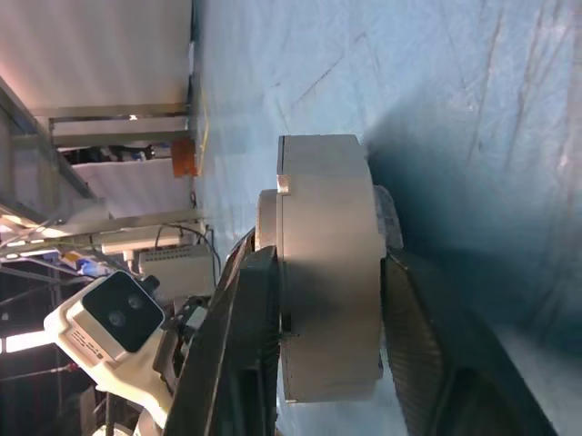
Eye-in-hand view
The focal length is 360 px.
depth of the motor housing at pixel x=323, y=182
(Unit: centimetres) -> 9.3 cm
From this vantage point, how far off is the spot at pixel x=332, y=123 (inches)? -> 7.0 in
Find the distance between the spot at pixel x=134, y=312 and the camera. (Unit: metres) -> 0.226 m
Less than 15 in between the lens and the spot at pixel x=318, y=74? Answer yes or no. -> Yes
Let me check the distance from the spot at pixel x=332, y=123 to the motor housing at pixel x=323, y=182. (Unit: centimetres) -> 9.3 cm
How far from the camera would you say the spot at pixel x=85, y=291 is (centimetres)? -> 21.3 cm
